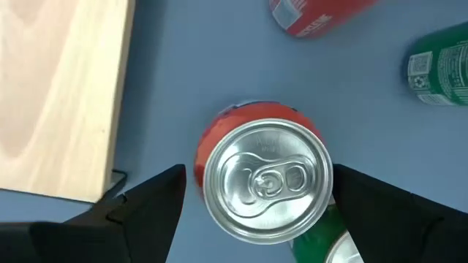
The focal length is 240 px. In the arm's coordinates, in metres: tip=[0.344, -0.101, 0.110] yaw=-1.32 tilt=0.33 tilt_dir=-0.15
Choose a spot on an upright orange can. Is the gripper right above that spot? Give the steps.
Upright orange can: at (265, 179)
Going straight down, the gripper lands at: (258, 175)
Offset right in the picture ≈ 0.000 m
Offset up in the picture ≈ 0.000 m
Picture right, in the arm's axes = (cos(yaw), sin(yaw)) = (cos(-1.32), sin(-1.32)) = (0.248, -0.969)
Picture up, in the arm's axes = (-sin(yaw), cos(yaw)) = (0.969, 0.248)
Move = offset right × picture right + offset up × picture up = 0.000 × (0.248, -0.969) + 0.000 × (0.969, 0.248) = (0.000, 0.000) m
Target = tip + move = (0.344, -0.101) + (0.000, 0.000) = (0.344, -0.101) m
Length of the move = √(0.000² + 0.000²) = 0.000 m
Lined up (within 0.02 m)? 0.000 < 0.02, so yes
